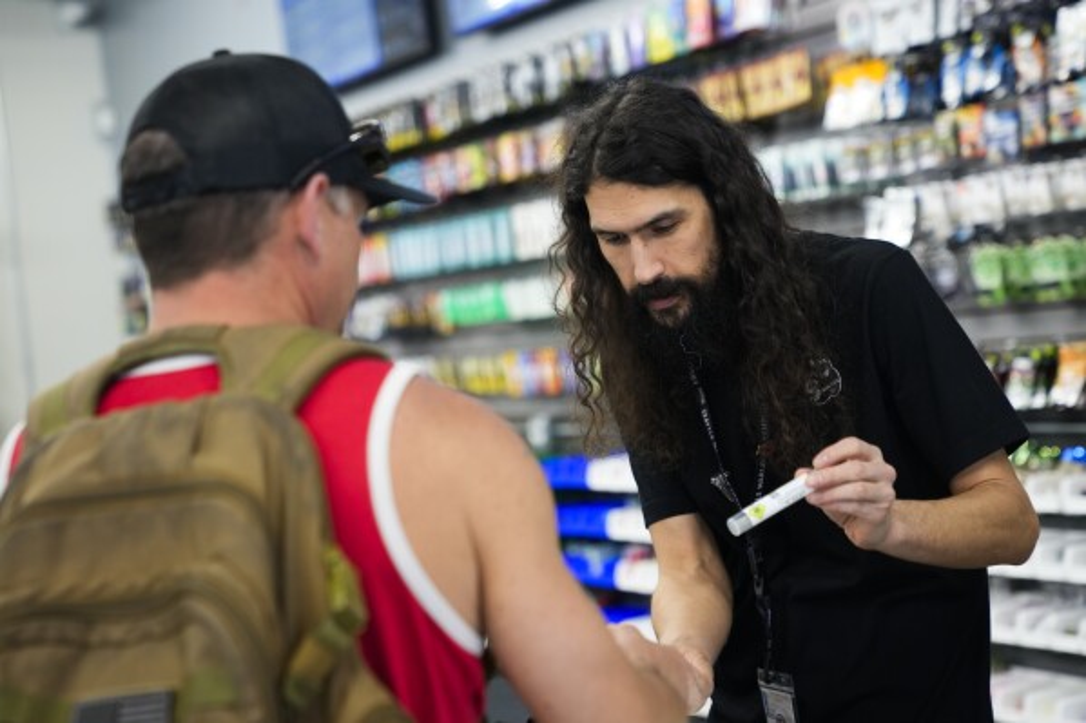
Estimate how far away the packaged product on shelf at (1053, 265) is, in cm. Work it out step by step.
Edges: (1045, 236), (1054, 301)
Actual span: about 17.3 cm
Span in pixels = sqrt((1054 - 1045)^2 + (301 - 236)^2) = 66 px
Focal length: about 1390 px
Depth = focal length * actual span / span in pixels = 1390 * 17.3 / 66 = 364.3 cm
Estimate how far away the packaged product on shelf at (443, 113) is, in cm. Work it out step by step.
Edges: (446, 85), (446, 137)
Actual span: about 22.4 cm
Span in pixels = 137 - 85 = 52 px
Depth = focal length * actual span / span in pixels = 1390 * 22.4 / 52 = 598.8 cm
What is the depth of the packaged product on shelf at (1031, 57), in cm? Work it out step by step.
Edges: (1028, 21), (1031, 89)
Actual span: about 17.7 cm
Span in pixels = sqrt((1031 - 1028)^2 + (89 - 21)^2) = 68 px
Depth = focal length * actual span / span in pixels = 1390 * 17.7 / 68 = 361.8 cm
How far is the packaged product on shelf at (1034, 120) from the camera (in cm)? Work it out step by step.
Edges: (1031, 93), (1036, 148)
Actual span: about 14.6 cm
Span in pixels = sqrt((1036 - 1031)^2 + (148 - 93)^2) = 55 px
Depth = focal length * actual span / span in pixels = 1390 * 14.6 / 55 = 369.0 cm
